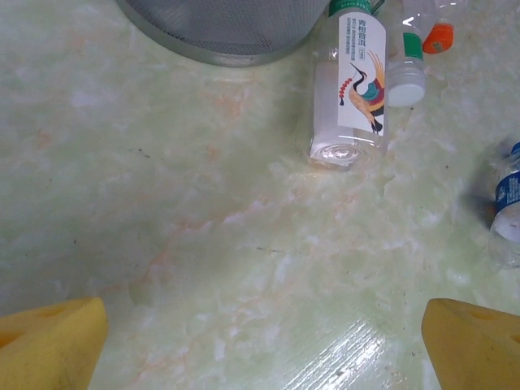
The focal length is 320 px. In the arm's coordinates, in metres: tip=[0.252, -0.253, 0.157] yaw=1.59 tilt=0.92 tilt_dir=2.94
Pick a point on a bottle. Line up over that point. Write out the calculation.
Bottle: pixel (349, 121)
Spot straight below the gripper: (209, 309)
Offset right in the image ≈ 0.088 m
Offset up in the image ≈ 0.131 m
Image right, in the arm's axes = (cos(yaw), sin(yaw)) = (cos(1.59), sin(1.59)) = (-0.019, 1.000)
Image up, in the arm's axes = (-sin(yaw), cos(yaw)) = (-1.000, -0.019)
Move = offset right × image right + offset up × image up = 0.088 × (-0.019, 1.000) + 0.131 × (-1.000, -0.019) = (-0.133, 0.086) m
New position = tip + move = (0.252, -0.253) + (-0.133, 0.086) = (0.119, -0.167) m
Length of the move = √((-0.133)² + 0.086²) = 0.158 m
Lined up already (within 0.02 m)? 0.158 ≥ 0.02, so no
